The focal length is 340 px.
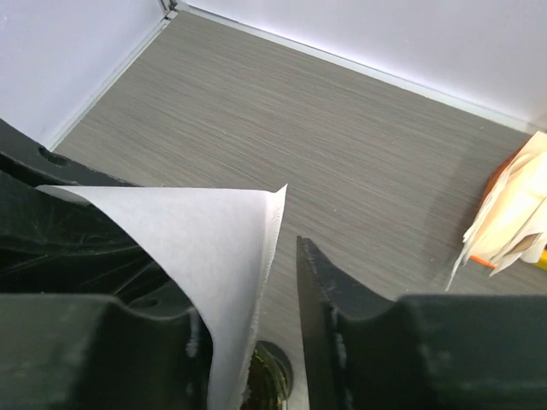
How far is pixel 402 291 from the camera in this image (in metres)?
0.46

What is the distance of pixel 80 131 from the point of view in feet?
2.10

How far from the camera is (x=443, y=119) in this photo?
1.828ft

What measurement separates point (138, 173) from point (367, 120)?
1.346 feet

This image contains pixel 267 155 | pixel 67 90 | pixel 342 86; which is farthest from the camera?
pixel 67 90

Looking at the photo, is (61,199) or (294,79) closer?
(61,199)

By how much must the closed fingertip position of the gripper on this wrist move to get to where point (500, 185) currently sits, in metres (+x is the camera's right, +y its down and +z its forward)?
(0.271, -0.040, 0.244)

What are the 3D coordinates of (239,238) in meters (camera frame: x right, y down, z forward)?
(-0.012, 0.012, 0.118)

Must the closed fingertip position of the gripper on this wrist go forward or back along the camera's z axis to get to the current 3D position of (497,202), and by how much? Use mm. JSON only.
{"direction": "forward", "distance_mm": 245}

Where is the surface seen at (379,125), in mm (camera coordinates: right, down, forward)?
(177, -134, 567)

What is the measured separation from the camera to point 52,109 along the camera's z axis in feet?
2.18

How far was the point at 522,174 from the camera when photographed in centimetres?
39.0

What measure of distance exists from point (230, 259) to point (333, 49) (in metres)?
0.63

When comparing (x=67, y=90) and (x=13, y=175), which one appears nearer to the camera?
(x=13, y=175)

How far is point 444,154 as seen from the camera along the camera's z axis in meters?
0.53

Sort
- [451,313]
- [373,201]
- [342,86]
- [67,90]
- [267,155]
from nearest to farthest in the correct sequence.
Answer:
[451,313], [373,201], [267,155], [342,86], [67,90]

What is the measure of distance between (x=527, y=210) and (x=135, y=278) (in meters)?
0.44

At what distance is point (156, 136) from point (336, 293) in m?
0.60

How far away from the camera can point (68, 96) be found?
26.71 inches

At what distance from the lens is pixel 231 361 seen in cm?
10.1

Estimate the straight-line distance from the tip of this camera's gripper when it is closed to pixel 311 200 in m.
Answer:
0.39

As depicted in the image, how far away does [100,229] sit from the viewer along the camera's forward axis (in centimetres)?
10.6

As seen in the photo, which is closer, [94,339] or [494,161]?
[94,339]

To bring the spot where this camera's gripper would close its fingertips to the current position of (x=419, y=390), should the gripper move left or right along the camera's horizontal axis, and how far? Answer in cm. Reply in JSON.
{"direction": "right", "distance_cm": 1.8}

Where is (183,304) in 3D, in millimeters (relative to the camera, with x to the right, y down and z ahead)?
(-20, 22, 73)

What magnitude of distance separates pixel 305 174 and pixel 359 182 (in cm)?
8.7

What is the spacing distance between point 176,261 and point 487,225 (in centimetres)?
43.0
